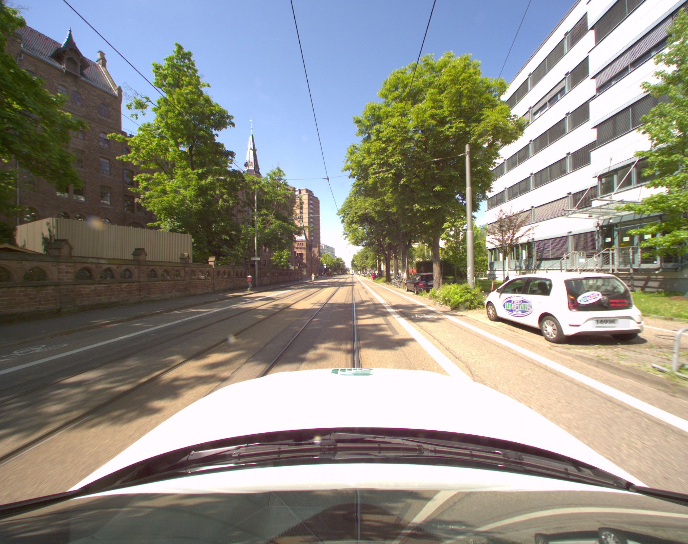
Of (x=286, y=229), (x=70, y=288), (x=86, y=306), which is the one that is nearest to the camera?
(x=70, y=288)

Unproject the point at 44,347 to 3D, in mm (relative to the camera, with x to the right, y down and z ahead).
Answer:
(-7103, 1776, 6005)

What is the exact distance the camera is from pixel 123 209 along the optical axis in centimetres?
3384

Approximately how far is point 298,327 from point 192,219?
1841 centimetres

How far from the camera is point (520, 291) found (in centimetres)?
661

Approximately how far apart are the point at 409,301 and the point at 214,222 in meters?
17.7

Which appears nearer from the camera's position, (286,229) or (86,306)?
(86,306)

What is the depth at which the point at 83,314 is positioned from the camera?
10.1 meters

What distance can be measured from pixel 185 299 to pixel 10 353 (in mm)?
10563

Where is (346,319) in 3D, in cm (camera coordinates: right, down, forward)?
(-8, 155, 825)

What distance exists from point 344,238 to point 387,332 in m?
40.1

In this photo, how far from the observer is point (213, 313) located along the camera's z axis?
10.5 meters

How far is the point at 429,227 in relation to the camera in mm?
14735

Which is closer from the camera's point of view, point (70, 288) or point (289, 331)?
point (289, 331)

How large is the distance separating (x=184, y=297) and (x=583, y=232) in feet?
93.2

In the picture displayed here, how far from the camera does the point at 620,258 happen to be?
14941 millimetres

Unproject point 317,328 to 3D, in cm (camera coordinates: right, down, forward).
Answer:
(-86, 156, 704)

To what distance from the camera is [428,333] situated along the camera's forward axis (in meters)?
6.25

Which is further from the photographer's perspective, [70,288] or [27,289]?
[70,288]

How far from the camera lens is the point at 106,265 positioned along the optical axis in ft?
37.8

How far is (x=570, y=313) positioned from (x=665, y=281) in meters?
13.3

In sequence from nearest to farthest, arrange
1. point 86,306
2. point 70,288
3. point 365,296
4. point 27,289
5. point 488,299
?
point 488,299 < point 27,289 < point 70,288 < point 86,306 < point 365,296

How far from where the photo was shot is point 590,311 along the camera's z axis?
203 inches
